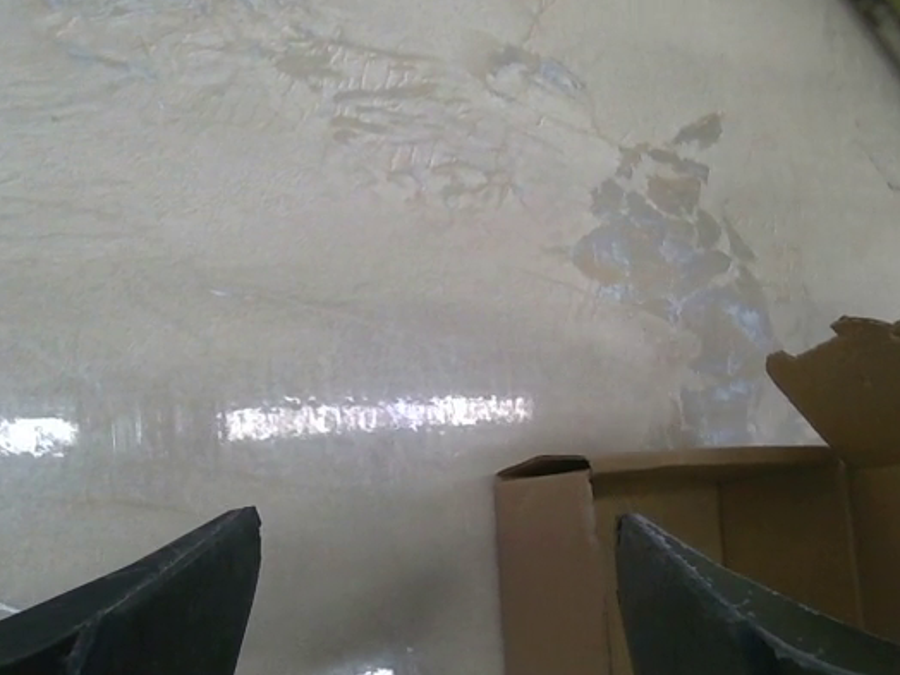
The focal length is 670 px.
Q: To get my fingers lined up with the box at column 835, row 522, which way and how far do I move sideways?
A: Right by 12.6 cm.
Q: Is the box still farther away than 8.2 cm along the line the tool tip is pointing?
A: No.
